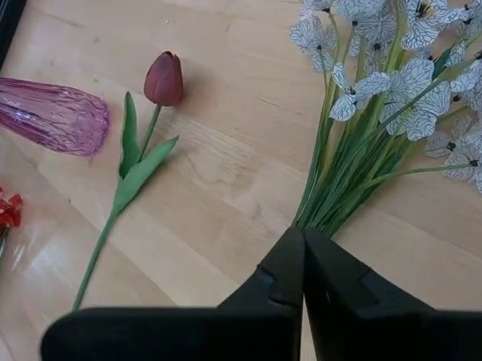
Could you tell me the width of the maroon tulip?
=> 2.9 cm
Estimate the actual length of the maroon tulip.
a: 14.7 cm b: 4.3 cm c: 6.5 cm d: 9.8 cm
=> b
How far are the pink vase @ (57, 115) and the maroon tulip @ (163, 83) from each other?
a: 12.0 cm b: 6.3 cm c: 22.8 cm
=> a
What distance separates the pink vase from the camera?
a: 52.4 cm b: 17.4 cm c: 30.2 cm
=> c
